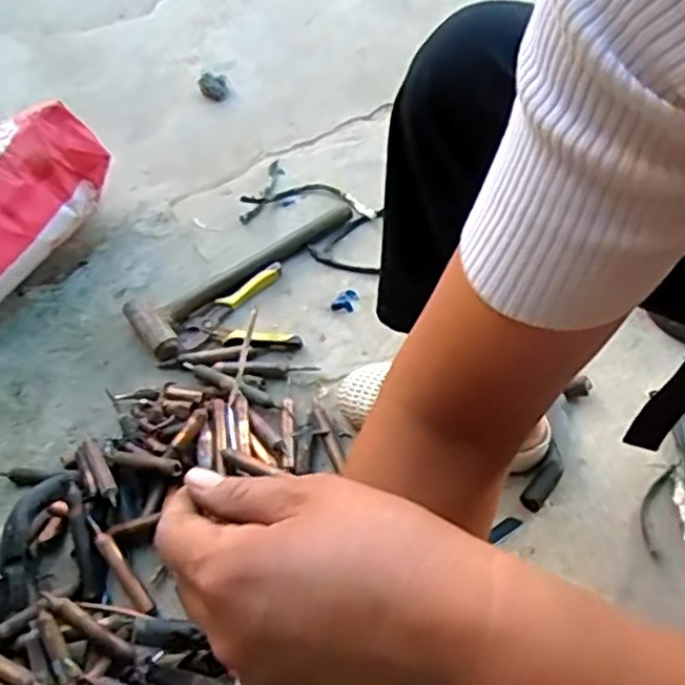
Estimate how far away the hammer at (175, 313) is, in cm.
100.0
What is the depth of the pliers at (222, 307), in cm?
95.4
